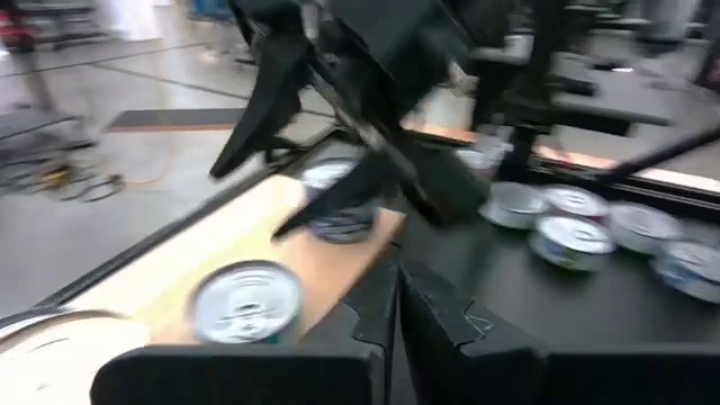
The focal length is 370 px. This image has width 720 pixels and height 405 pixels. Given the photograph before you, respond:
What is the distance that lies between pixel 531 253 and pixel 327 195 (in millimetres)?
362

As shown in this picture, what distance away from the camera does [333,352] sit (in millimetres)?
35

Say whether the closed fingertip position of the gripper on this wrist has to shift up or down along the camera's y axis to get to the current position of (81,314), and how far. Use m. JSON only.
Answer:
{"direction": "down", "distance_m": 0.042}

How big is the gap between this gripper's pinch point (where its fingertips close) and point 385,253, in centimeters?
32.9

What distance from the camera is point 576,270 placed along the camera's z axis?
441 millimetres

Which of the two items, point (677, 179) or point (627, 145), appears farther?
point (627, 145)

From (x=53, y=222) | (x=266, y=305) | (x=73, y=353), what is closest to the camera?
(x=73, y=353)

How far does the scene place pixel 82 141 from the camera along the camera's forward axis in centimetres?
248.8

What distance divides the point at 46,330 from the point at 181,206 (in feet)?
6.292

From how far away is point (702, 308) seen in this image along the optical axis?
1.307 feet

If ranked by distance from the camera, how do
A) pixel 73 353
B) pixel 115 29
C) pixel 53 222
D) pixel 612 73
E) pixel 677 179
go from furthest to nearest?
pixel 115 29
pixel 53 222
pixel 612 73
pixel 677 179
pixel 73 353

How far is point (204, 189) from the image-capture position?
2.084m

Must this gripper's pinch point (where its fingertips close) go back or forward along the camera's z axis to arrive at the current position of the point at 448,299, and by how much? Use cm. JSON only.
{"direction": "back", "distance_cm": 3.5}

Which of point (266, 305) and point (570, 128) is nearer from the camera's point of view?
point (266, 305)

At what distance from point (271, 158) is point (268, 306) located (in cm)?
39.4

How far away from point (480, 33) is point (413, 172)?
0.094m

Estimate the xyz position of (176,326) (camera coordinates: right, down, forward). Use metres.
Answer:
(-0.151, 0.097, 0.291)

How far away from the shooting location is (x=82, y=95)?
10.558 feet

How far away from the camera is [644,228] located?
47.1 centimetres

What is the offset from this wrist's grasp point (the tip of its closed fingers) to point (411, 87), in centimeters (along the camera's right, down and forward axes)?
(1.3, -7.7, 6.8)

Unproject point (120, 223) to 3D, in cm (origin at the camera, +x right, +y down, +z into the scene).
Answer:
(-119.7, 8.6, 178.7)

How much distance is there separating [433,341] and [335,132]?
719 mm

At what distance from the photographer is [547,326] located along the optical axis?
0.367 meters

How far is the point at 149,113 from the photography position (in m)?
3.004

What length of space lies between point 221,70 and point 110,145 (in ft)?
6.949

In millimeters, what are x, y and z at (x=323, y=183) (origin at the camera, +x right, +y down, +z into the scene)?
(-40, -22, 371)
